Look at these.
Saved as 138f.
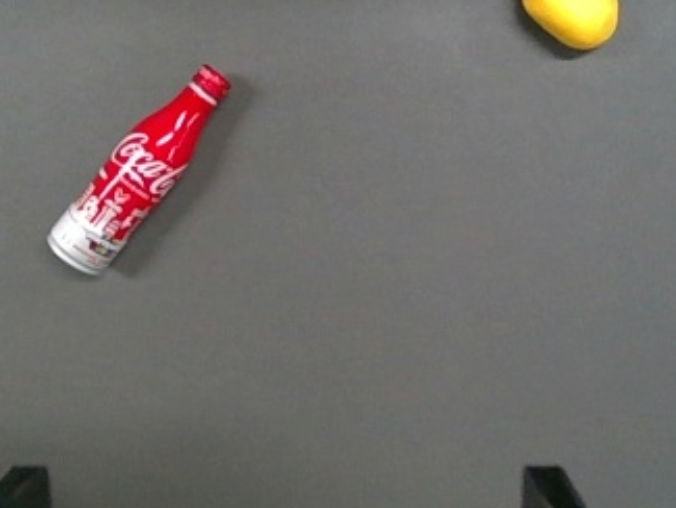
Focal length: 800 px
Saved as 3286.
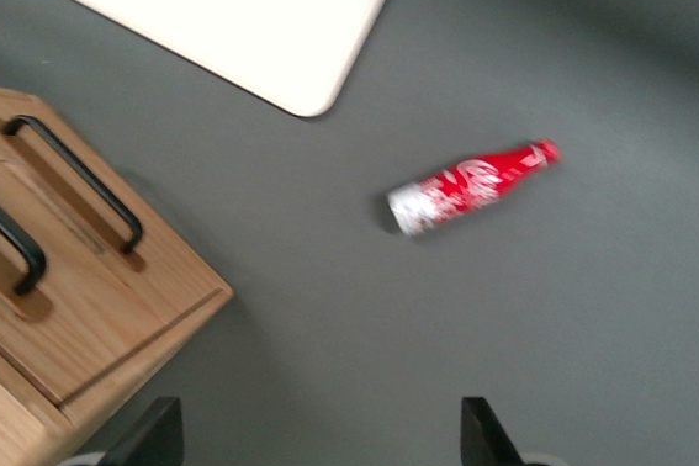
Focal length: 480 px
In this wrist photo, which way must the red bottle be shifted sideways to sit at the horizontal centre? left
